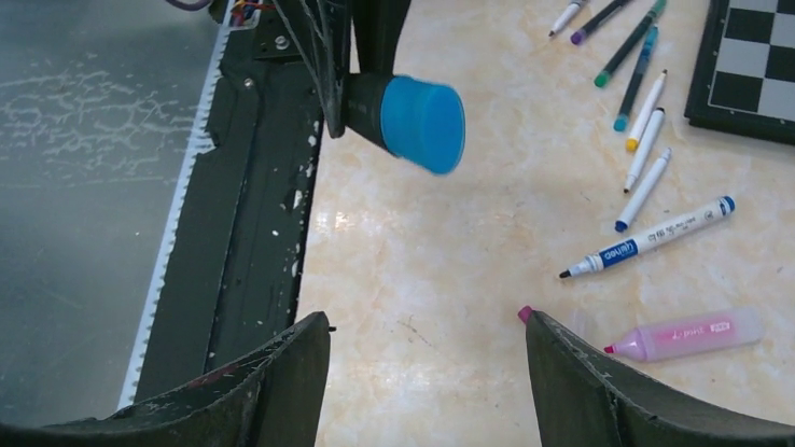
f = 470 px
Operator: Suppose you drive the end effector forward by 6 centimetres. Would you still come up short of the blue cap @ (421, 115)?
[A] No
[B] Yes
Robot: A
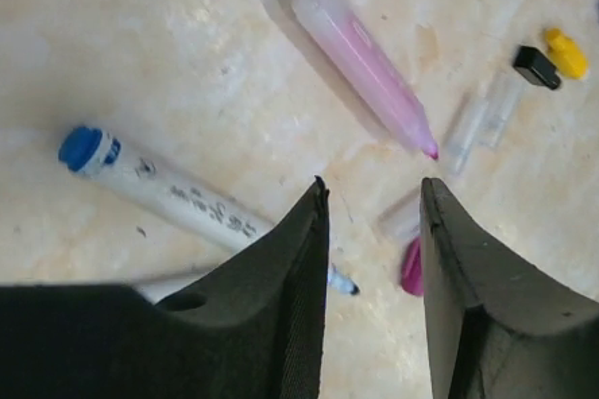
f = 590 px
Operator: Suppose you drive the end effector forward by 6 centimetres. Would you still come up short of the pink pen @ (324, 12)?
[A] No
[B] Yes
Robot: B
